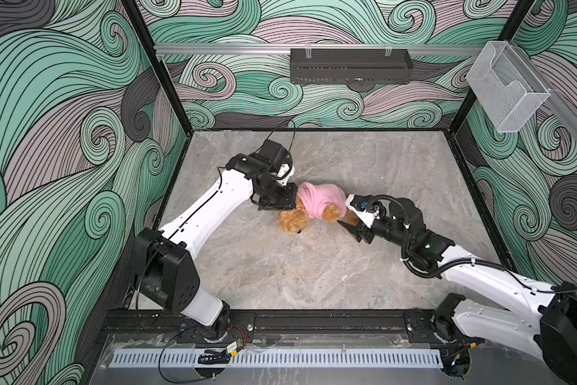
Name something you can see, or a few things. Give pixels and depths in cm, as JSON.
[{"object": "white slotted cable duct", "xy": [430, 357], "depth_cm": 70.8}, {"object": "back aluminium rail", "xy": [158, 48], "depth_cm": 96.3}]
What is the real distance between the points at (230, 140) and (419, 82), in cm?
81.6
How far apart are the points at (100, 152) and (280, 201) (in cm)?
50.9
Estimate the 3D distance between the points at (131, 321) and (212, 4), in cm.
94.7
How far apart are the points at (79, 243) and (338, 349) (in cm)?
70.4
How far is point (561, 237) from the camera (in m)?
0.750
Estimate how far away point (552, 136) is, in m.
0.775
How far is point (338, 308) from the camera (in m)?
0.783
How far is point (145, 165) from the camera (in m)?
0.955
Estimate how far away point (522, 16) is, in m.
0.868
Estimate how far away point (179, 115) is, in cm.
118.1
